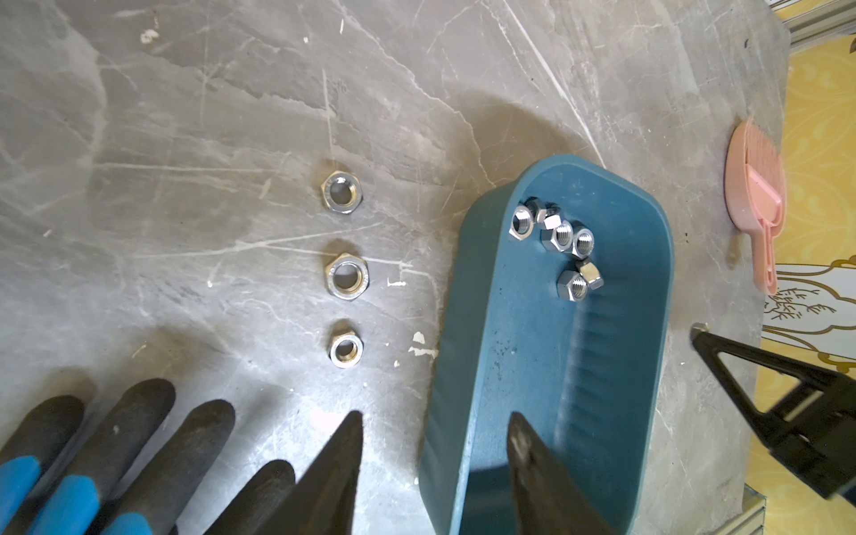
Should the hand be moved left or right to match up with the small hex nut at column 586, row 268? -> Right.
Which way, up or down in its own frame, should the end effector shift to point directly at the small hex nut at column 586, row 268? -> Down.
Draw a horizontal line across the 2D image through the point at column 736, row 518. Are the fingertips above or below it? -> Above.
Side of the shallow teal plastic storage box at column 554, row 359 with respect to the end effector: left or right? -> Right.
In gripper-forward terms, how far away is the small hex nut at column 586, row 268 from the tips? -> Around 16 cm.
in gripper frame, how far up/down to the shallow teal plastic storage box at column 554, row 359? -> Down: 10 cm.
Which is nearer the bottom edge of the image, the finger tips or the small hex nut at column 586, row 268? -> The finger tips.
